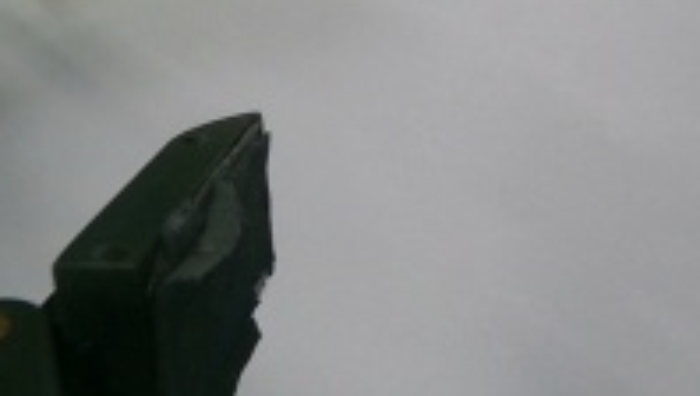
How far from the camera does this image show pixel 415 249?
0.234m

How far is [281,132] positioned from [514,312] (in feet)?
0.371

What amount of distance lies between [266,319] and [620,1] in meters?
0.152

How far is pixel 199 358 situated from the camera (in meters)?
0.080

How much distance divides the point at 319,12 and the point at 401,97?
6.1 cm

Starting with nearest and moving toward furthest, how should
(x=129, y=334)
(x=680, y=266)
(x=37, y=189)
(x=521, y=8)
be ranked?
(x=129, y=334) → (x=680, y=266) → (x=521, y=8) → (x=37, y=189)

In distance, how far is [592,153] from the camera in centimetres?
22.0

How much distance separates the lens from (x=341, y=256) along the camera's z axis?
246 mm

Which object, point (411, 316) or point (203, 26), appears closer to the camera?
point (411, 316)

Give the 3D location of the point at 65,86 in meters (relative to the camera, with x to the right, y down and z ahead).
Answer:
(-0.121, -0.049, 0.350)

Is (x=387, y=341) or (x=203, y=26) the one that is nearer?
(x=387, y=341)

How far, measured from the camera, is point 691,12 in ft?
0.736

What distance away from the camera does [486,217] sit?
0.228 metres

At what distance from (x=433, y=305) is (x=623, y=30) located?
0.347ft

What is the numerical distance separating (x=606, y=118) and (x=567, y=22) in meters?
0.041

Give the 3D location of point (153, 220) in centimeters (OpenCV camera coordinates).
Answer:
(-1.8, 0.2, 7.7)

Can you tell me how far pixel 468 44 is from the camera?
0.853ft

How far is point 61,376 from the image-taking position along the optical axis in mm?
68

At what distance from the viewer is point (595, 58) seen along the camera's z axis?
0.767 ft

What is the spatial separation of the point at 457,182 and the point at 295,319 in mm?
65

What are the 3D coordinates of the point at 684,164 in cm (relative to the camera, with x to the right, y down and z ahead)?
(9.4, -0.9, 20.6)

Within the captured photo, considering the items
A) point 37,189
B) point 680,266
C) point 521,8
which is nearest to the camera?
point 680,266

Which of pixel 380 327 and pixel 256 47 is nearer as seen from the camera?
pixel 380 327
